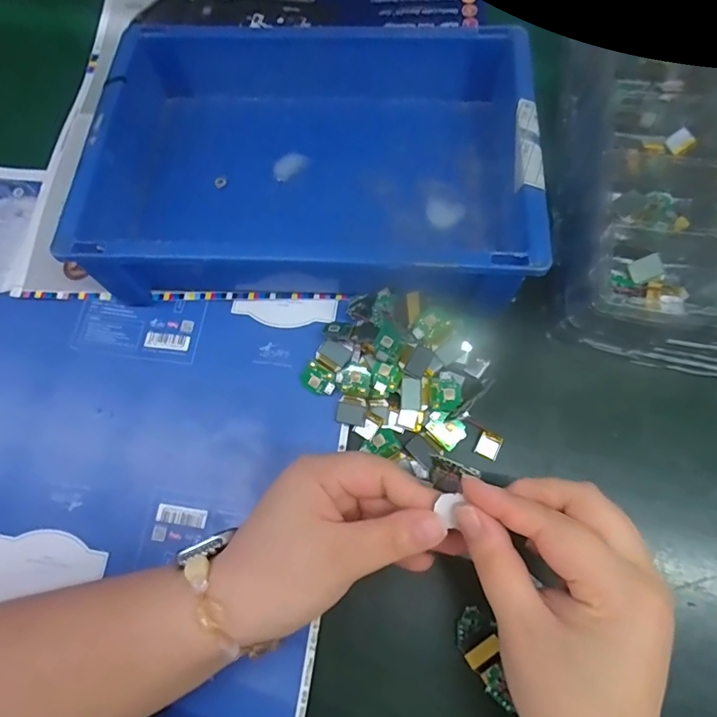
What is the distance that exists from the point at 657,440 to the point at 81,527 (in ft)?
1.242

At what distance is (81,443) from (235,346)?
4.80 inches

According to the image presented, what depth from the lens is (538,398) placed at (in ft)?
1.067

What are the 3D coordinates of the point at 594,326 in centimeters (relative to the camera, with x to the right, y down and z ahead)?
(14.7, -2.0, 29.7)

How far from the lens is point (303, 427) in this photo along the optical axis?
1.046 ft

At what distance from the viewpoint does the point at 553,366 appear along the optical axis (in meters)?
0.330

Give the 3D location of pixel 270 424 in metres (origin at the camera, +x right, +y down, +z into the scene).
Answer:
(-0.059, 0.045, 0.321)

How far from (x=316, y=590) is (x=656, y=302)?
0.255 meters

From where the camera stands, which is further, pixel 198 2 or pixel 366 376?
pixel 198 2

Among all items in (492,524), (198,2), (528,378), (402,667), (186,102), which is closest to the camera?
(492,524)

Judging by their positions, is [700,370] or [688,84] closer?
[700,370]

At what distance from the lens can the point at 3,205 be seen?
1.249 feet

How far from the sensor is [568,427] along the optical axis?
31.7 cm

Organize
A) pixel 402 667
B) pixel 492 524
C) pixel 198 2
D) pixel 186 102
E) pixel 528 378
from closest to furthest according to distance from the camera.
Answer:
1. pixel 492 524
2. pixel 402 667
3. pixel 528 378
4. pixel 186 102
5. pixel 198 2

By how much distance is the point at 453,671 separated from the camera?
0.288 m

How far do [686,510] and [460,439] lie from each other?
5.72 inches

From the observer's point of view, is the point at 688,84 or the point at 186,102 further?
the point at 186,102

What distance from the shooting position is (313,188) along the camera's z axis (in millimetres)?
365

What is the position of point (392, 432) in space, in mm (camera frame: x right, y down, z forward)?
(23, 49, 314)

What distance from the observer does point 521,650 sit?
20.0 cm

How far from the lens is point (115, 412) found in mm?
329

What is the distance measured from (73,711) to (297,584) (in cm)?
11.8

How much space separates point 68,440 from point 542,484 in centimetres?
30.3
